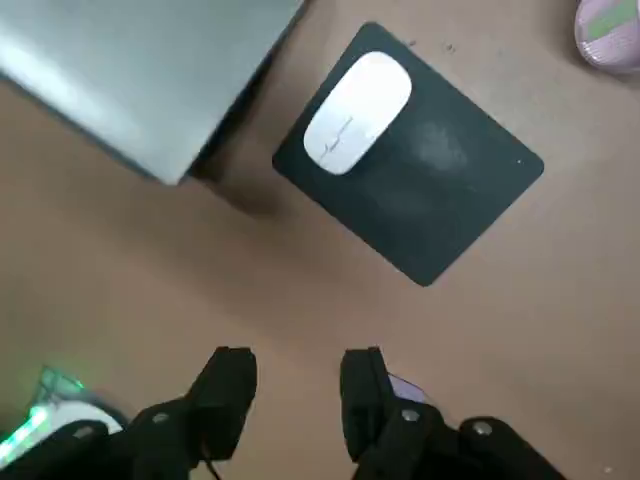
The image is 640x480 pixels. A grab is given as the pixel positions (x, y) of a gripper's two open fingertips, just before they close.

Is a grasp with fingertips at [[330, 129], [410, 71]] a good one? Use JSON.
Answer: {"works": false, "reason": "finger_hits_object"}

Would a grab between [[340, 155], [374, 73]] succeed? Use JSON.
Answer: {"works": false, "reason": "too_narrow"}

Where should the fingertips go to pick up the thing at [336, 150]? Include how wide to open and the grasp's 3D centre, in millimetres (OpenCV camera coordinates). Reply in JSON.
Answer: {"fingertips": [[324, 88], [388, 144]], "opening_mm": 78, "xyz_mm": [31, -118, 357]}

